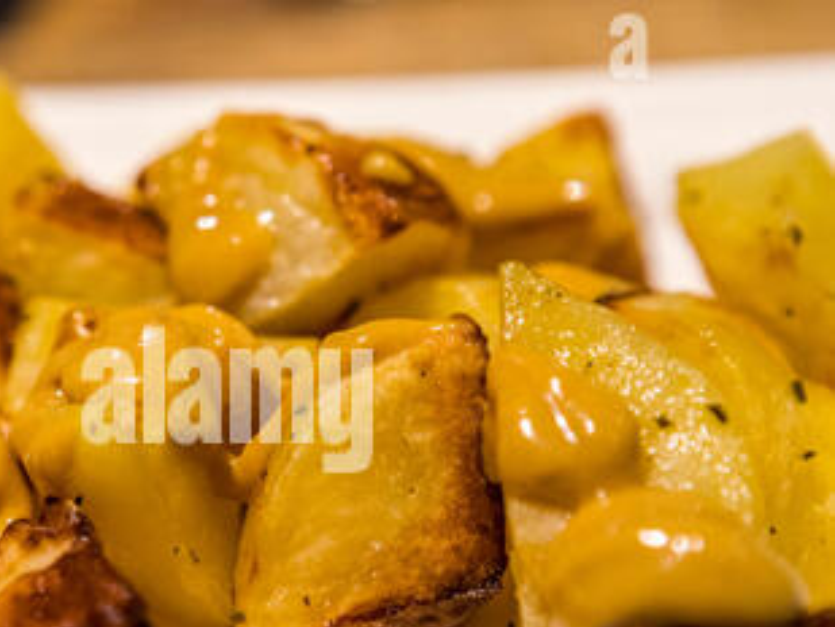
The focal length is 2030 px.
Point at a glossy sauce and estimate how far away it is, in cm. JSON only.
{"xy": [663, 566], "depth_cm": 22.0}
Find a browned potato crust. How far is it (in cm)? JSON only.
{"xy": [382, 514], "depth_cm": 23.9}
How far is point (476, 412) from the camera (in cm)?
24.1
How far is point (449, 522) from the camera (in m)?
0.240
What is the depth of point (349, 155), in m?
0.269
